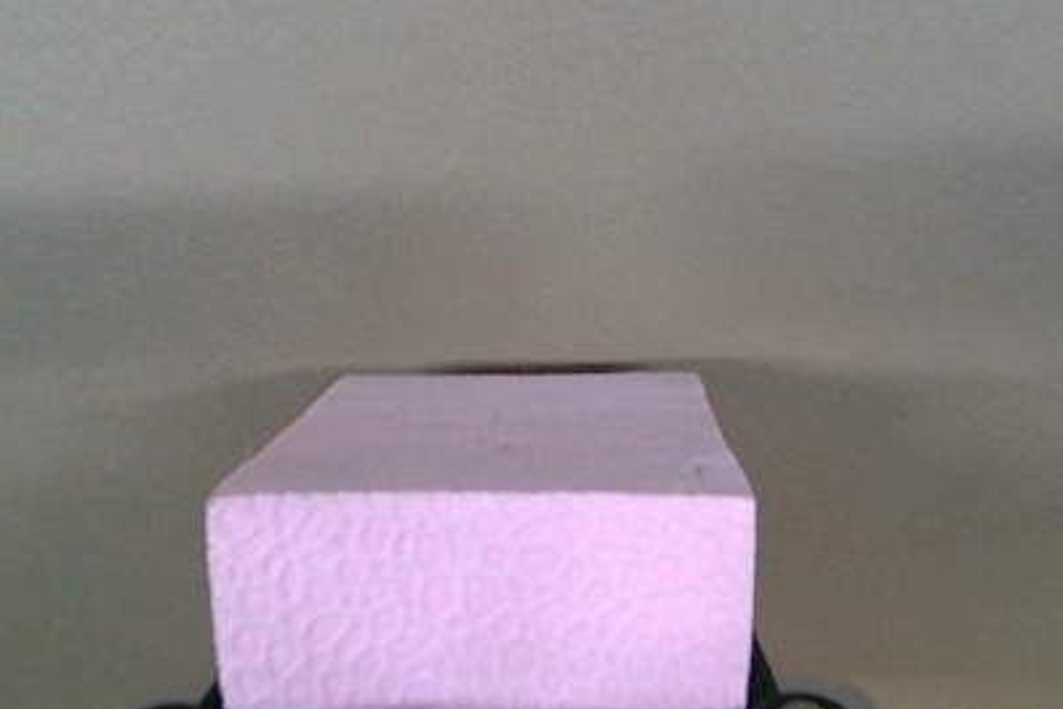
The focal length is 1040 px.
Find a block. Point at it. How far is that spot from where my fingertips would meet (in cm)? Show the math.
Where the fingertips would meet: pixel (511, 614), depth ≈ 16.4 cm
Block: pixel (486, 579), depth ≈ 10.8 cm
Forward = object depth - fingertip depth = 10.8 - 16.4 = -5.6 cm
Right of the fingertips ≈ 0.1 cm
Down from the fingertips ≈ -2.4 cm
Total distance = √(forward² + right² + down²) = √((-5.6)² + 0.1² + (-2.4)²) = 6.1 cm
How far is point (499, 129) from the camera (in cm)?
18.4
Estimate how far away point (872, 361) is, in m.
0.190
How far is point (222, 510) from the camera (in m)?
0.107
